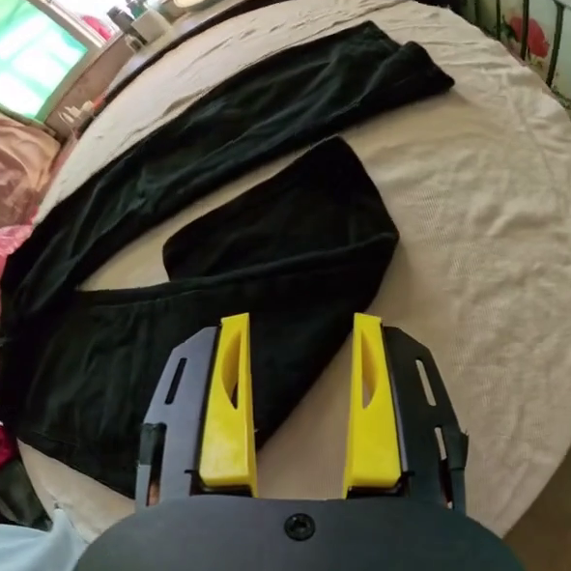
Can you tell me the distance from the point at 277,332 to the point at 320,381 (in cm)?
4.9

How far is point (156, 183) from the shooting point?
342 millimetres

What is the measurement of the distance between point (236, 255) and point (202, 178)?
0.124 meters

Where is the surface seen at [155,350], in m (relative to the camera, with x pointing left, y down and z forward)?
(0.134, 0.063, 0.250)

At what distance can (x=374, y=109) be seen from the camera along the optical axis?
0.242 metres

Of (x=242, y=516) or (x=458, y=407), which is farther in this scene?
(x=458, y=407)

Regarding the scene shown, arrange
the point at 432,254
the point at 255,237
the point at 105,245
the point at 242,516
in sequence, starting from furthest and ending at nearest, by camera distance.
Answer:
the point at 105,245, the point at 255,237, the point at 432,254, the point at 242,516

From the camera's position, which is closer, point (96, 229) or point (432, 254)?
point (432, 254)

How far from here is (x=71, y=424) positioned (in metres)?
0.259

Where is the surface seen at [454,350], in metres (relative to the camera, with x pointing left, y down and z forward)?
(-0.115, 0.041, 0.156)

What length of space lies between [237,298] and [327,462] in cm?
14.9

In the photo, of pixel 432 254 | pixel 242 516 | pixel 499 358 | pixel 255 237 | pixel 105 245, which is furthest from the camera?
pixel 105 245

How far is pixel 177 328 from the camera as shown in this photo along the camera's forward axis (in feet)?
0.805

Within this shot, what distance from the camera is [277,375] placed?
0.618 feet

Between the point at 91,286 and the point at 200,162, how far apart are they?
0.830ft

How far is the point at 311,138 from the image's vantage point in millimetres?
263

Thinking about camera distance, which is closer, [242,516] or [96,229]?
[242,516]

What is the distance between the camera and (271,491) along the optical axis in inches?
6.58

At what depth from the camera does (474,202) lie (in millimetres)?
181

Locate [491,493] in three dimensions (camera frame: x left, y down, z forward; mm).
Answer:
(-139, 135, 111)

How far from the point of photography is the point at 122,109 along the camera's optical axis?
2.112ft

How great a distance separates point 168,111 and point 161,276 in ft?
1.298

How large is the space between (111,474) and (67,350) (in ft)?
0.673
